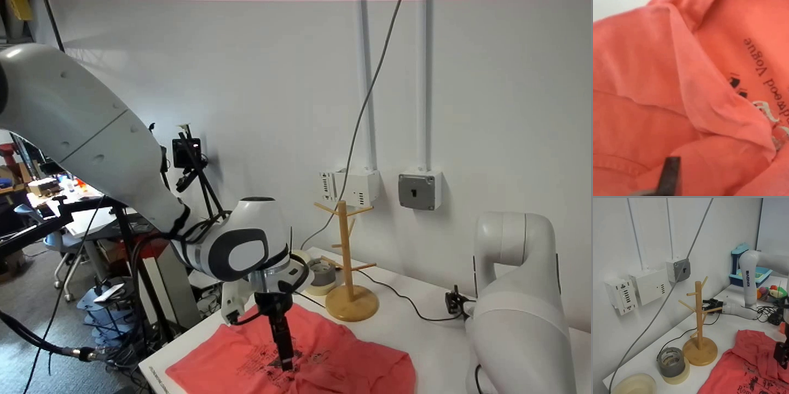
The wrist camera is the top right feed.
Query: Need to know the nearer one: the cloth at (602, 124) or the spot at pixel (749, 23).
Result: It looks like the spot at pixel (749, 23) is nearer.
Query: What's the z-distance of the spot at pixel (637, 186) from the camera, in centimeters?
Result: The depth is 30.6 centimeters.
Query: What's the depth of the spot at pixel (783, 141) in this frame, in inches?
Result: About 10.5 inches.
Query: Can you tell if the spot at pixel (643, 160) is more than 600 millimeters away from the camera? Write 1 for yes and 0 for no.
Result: 0
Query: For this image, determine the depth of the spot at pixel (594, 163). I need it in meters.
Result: I'd estimate 0.312 meters.
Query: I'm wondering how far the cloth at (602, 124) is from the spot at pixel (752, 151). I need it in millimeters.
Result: Around 135 millimeters.
